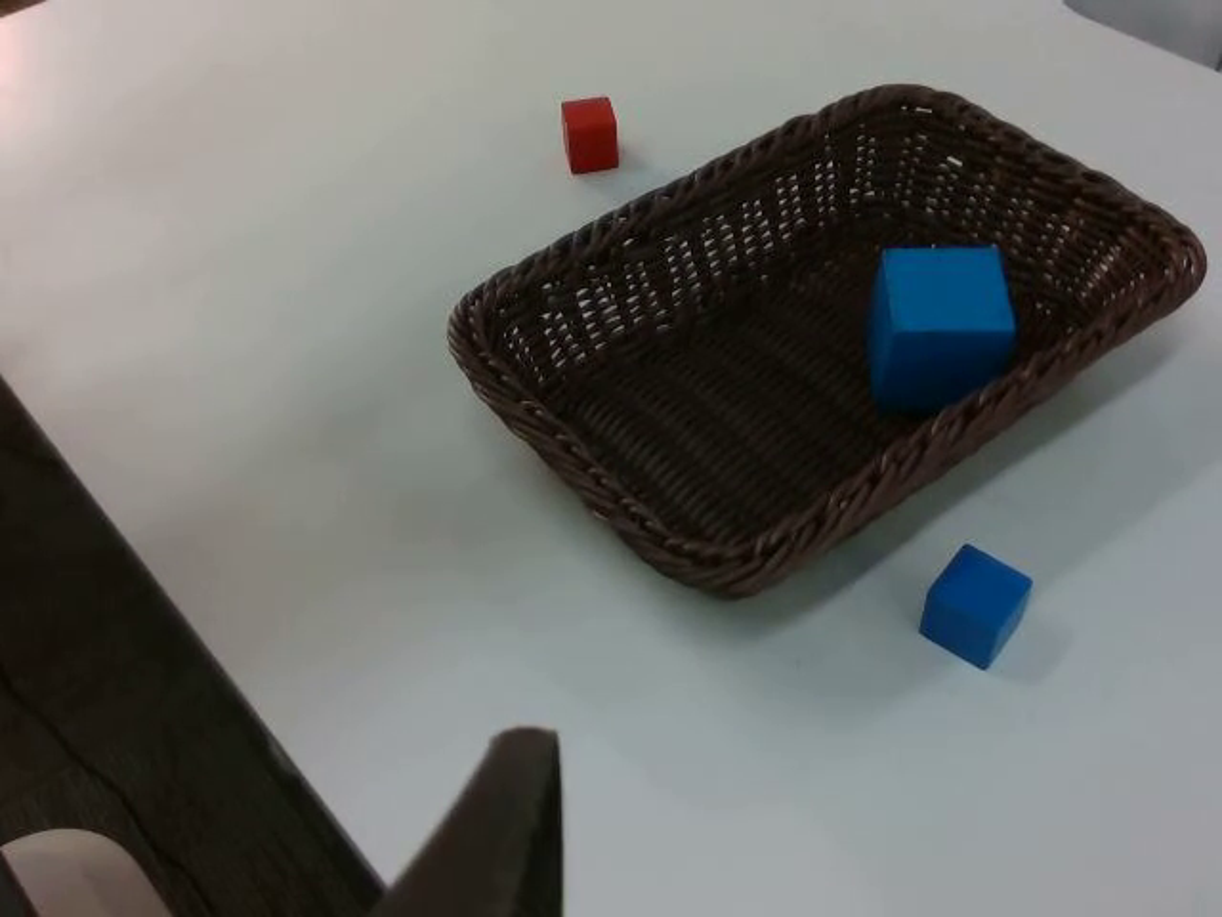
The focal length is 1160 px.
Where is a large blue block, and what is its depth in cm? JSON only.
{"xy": [938, 321], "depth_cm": 48.5}
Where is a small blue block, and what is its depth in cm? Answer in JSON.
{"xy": [972, 606], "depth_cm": 43.5}
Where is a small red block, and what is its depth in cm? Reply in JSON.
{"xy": [590, 132], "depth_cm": 66.2}
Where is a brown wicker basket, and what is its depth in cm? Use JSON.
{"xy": [571, 469], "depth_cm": 43.8}
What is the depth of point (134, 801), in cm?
126.5
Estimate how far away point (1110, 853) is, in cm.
40.0
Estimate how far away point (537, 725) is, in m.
0.444
